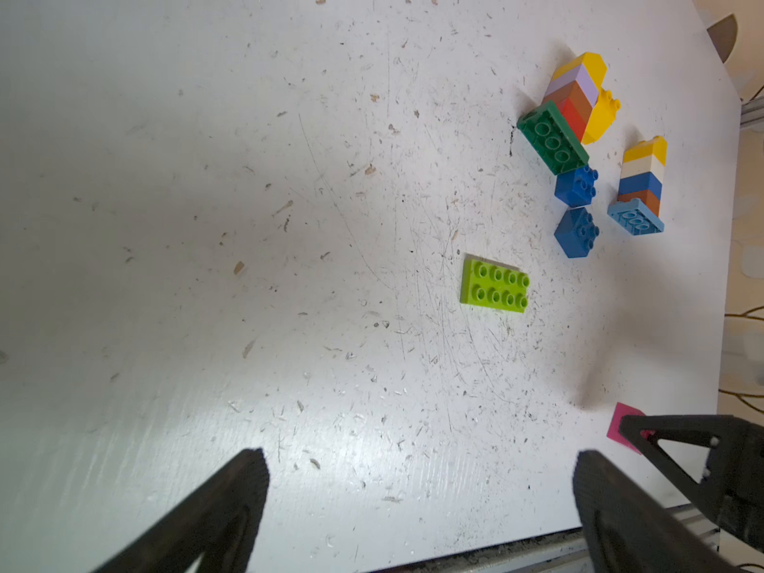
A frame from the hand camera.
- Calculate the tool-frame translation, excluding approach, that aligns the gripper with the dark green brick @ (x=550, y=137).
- right 11.1 centimetres; up 7.2 centimetres
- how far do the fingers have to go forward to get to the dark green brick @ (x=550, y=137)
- roughly 23.5 centimetres
